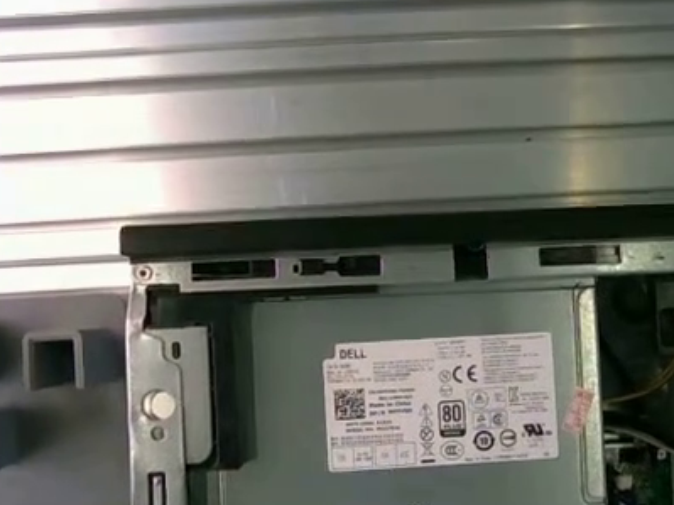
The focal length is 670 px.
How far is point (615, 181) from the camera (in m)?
0.385
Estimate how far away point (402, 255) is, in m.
0.214
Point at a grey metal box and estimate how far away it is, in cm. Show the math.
Location: (282, 488)
Opposite edges: (255, 413), (596, 395)
Apparent span = √((596 − 255)² + (413 − 395)²) = 341 px
Physical span ≈ 11.4 cm
Distance from the camera = focal length × physical span ÷ apparent span = 670 × 11.4 ÷ 341 = 22.4 cm
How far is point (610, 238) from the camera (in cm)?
21.6
